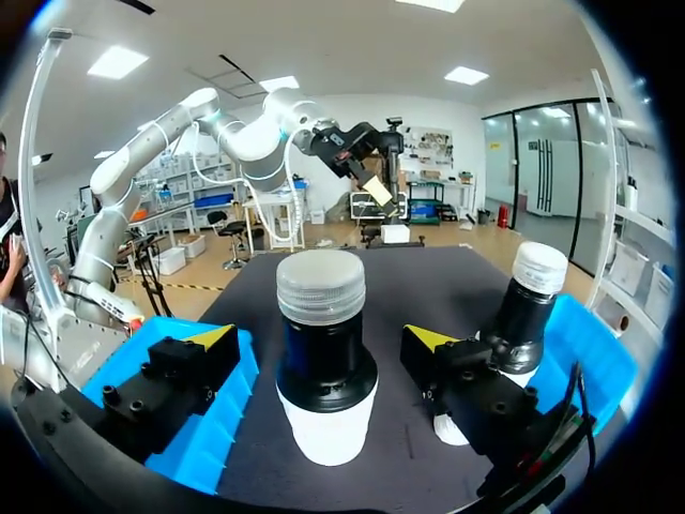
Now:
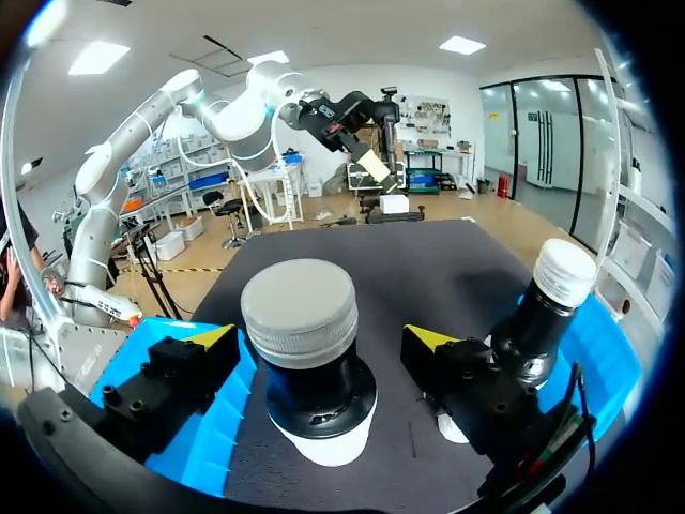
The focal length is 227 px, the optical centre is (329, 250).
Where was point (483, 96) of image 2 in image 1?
[485, 127]
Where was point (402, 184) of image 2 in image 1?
[404, 215]
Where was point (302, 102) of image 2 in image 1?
[315, 129]
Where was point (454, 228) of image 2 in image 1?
[451, 254]
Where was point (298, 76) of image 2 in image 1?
[312, 105]
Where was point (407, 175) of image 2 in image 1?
[409, 205]
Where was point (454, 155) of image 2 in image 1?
[455, 186]
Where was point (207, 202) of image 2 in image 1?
[210, 222]
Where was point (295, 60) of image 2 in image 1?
[305, 86]
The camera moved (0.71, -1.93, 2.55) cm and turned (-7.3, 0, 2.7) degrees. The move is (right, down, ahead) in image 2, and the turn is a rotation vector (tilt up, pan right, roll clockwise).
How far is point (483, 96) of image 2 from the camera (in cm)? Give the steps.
In image 1: (485, 127)
Lens distortion: too large to triangulate
Estimated depth ~ 317.3 cm
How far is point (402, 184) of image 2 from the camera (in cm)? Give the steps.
In image 1: (404, 215)
Lens distortion: small
Without the rotation = (404, 215) rotated by (7.3, 0, -2.7) degrees = (404, 181)
Shift in y = 181 - 184 = -3 px, too small to triangulate
Estimated depth ~ 361.5 cm
